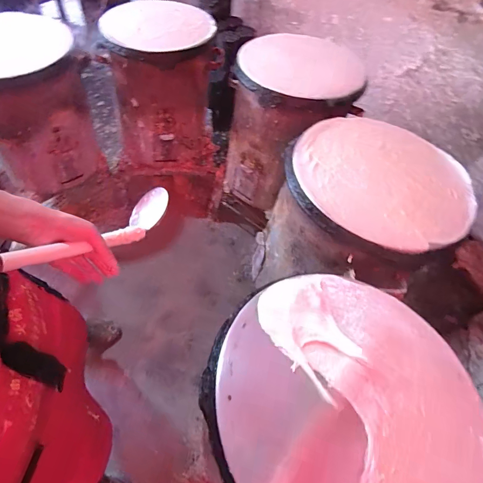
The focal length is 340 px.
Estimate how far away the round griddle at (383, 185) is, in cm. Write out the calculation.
Edges: (294, 144), (472, 224)
Actual size ≈ 43.3 cm
Size in pixels = √((472 − 294)² + (224 − 144)²) = 195 px
Distance from the camera = focal length × actual size / size in pixels = 340 × 43.3 / 195 = 75.5 cm
